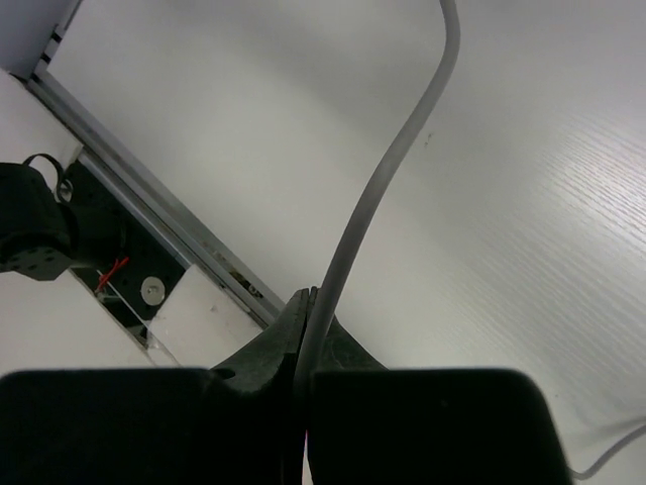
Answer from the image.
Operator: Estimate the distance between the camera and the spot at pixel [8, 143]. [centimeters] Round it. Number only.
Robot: 49
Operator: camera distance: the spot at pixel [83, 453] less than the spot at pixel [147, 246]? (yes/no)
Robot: Yes
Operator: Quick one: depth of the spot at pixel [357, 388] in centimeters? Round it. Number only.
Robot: 3
